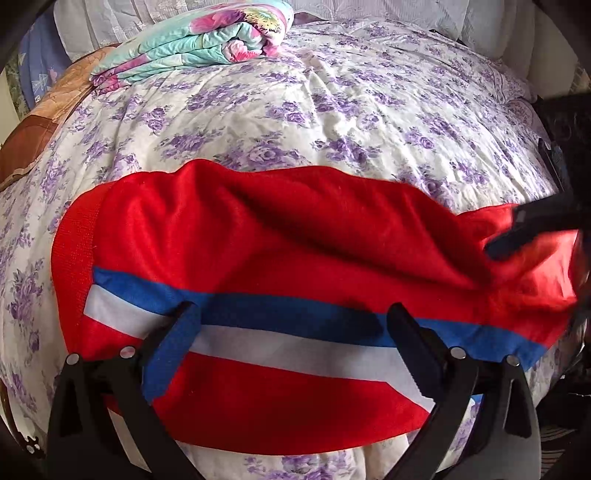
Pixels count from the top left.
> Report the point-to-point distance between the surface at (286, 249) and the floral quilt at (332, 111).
20.0cm.
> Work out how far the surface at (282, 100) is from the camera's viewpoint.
21.8cm.
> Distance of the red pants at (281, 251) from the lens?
10.5cm.
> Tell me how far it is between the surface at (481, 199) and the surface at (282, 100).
24.4cm.
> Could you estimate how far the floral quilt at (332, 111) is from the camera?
22.6cm.
